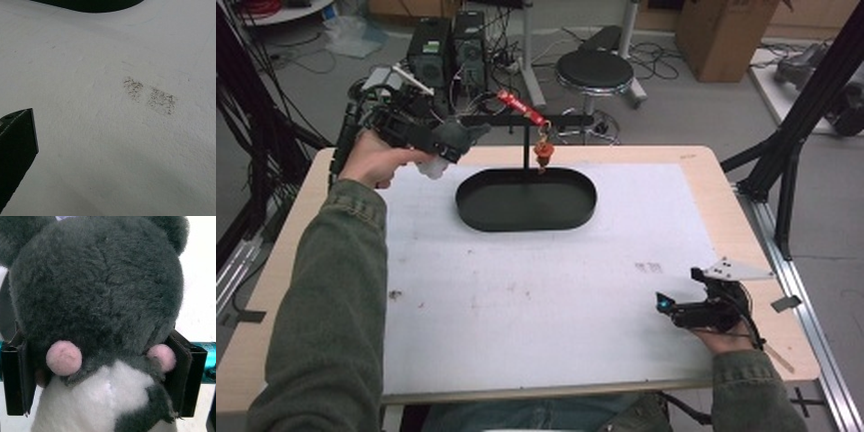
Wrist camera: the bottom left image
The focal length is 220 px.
dist the plush toy at pixel [97, 293] to the spot at [167, 281] ... 24 millimetres
real distance the spot at [4, 314] to the spot at [25, 353] ... 188 millimetres
distance the spot at [15, 262] to the spot at [160, 357] ... 60 millimetres
shallower of the spot at [4, 314] and the plush toy at pixel [97, 293] ... the plush toy at pixel [97, 293]
camera depth of the spot at [167, 281] ... 76 millimetres
the spot at [91, 425] → the spot at [149, 373] length ... 25 millimetres
